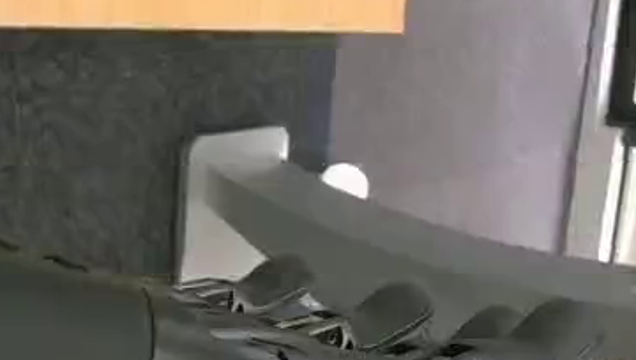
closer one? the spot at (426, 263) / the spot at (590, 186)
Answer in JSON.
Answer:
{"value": "spot at (426, 263)"}
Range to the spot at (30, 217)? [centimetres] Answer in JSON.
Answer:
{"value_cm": 132}
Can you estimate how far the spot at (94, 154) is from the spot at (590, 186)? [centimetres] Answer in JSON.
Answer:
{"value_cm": 270}
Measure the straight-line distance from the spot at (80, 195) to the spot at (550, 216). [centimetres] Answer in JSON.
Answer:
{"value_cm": 247}
